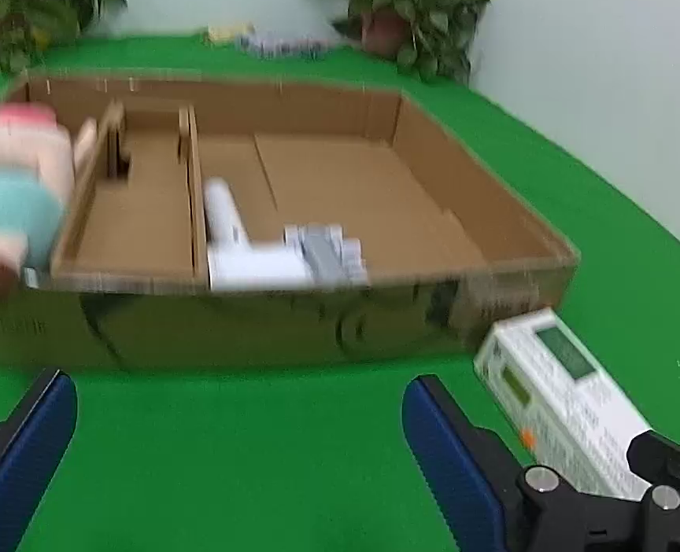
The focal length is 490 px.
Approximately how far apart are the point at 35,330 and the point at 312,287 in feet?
0.45

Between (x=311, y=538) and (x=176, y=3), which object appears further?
(x=176, y=3)

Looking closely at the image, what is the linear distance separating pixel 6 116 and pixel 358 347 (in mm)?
262

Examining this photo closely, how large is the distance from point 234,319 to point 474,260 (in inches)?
9.11

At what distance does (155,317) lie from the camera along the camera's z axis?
21.2 cm

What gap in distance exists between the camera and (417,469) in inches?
9.33

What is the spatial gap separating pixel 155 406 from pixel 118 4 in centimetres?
106.1

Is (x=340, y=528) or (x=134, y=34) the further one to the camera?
(x=134, y=34)

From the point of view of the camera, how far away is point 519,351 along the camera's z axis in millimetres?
268

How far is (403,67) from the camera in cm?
96.4

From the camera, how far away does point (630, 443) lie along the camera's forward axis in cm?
22.1

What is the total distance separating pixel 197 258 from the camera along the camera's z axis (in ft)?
0.74

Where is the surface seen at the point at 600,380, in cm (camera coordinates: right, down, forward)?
(16.1, 6.4, 25.9)

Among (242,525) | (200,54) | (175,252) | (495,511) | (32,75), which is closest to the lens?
(495,511)

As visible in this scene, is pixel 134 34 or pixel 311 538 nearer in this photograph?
pixel 311 538

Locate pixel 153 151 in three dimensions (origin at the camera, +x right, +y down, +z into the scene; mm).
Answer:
(-154, -104, 372)

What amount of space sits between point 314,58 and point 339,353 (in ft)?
2.80

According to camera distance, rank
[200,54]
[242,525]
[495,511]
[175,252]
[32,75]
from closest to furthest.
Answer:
1. [495,511]
2. [242,525]
3. [175,252]
4. [32,75]
5. [200,54]

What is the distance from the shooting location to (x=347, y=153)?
513 mm

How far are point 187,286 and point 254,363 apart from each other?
6.6 centimetres

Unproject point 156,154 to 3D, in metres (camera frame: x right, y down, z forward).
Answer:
(-0.149, -0.100, 0.368)

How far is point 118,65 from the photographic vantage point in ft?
2.37

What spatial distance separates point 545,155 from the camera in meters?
0.72
